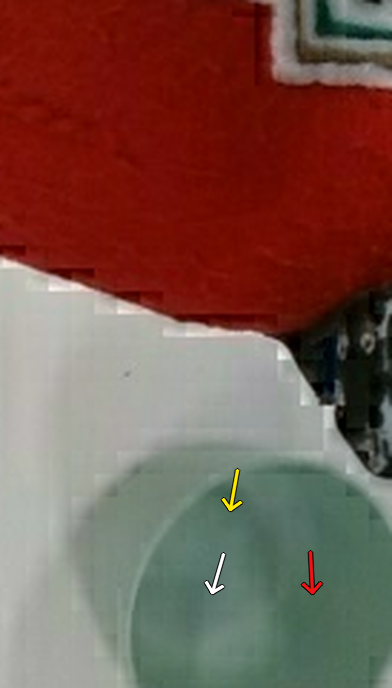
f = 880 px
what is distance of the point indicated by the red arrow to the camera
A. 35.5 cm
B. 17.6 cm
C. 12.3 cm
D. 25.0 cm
A
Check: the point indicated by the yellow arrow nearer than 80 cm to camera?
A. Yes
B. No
A
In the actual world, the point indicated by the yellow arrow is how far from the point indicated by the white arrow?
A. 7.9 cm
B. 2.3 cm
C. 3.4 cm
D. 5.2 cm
C
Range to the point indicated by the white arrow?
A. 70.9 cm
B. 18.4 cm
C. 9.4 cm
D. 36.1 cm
D
